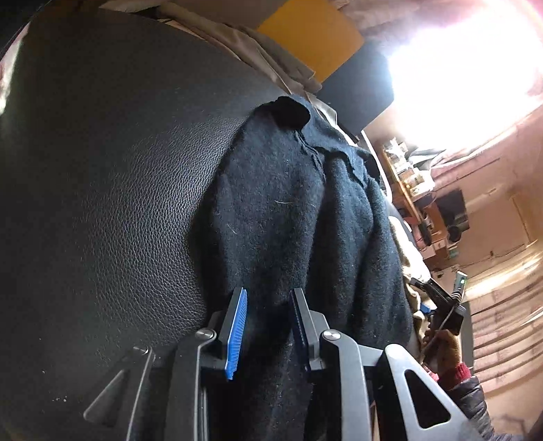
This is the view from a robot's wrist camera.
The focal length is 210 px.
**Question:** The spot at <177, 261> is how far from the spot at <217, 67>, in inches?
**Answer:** 11.5 in

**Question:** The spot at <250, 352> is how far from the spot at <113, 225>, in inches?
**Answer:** 4.3 in

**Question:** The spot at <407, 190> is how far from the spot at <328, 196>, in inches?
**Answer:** 58.7 in

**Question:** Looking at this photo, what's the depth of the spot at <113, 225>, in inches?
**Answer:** 3.8 in

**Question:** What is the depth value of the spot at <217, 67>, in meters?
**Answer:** 0.254 m

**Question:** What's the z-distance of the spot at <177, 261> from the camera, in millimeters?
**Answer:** 115 mm

